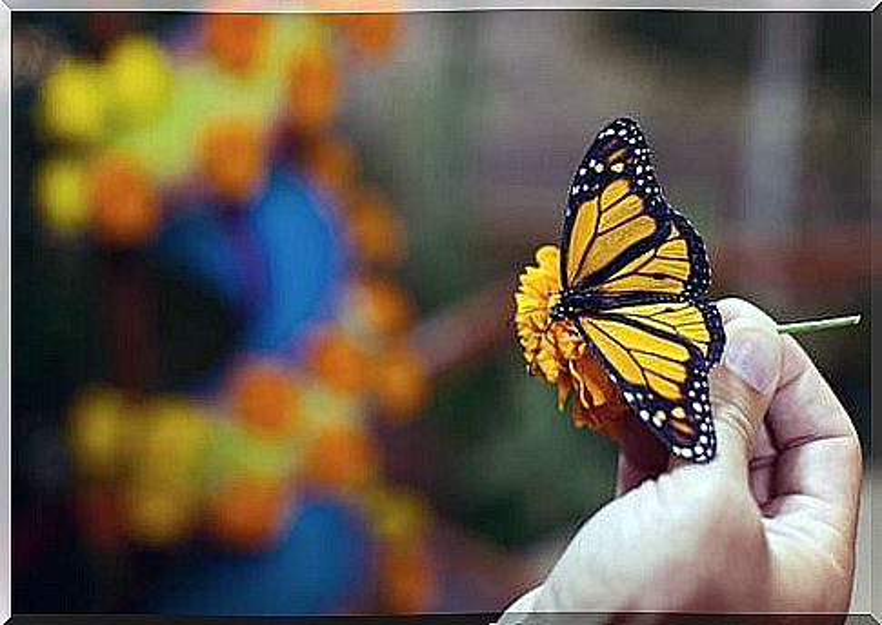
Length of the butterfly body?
8.8 centimetres
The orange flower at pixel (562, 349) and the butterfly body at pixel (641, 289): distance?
2.6 centimetres
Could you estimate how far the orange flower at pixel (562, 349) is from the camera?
59.9 centimetres
